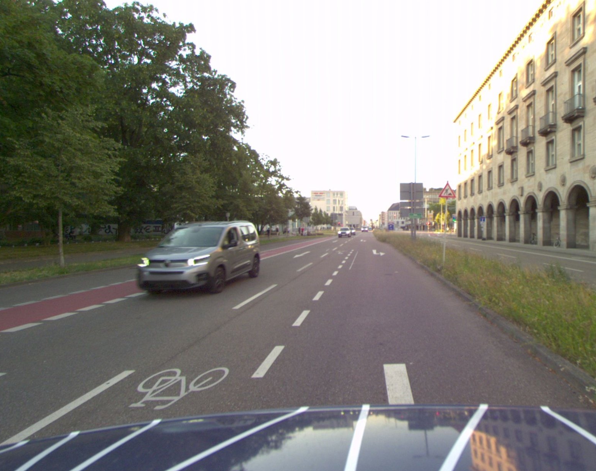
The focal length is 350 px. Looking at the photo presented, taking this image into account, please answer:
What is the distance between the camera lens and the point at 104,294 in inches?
426

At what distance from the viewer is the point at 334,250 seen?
2491cm

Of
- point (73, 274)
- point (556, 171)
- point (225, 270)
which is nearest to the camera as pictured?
point (225, 270)

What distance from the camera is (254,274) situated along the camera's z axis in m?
11.6

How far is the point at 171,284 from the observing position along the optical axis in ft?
28.1

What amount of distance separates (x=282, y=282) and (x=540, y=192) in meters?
26.5

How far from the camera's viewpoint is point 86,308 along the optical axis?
8945mm

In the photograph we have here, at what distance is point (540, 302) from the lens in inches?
228

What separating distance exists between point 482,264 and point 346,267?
5.42 m

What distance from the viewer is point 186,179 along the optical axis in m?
29.0

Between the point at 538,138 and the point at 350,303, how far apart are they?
1148 inches

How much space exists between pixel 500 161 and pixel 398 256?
26.2 meters

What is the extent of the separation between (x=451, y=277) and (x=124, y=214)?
2523cm

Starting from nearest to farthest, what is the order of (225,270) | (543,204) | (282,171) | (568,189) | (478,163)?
1. (225,270)
2. (568,189)
3. (543,204)
4. (478,163)
5. (282,171)

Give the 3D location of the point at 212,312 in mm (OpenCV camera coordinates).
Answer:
(-1651, 1589, 7706)

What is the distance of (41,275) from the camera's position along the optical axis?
14.9 meters

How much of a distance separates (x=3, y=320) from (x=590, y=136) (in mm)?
28652

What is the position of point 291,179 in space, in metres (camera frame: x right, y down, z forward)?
(-0.53, -10.05, 63.57)

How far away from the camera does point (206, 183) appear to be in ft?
86.1

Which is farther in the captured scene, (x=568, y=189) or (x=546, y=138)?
(x=546, y=138)

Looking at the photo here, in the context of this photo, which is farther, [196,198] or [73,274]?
[196,198]

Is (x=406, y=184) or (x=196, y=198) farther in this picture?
(x=406, y=184)

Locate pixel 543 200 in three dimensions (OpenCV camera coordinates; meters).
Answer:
(20.69, -2.90, 25.81)
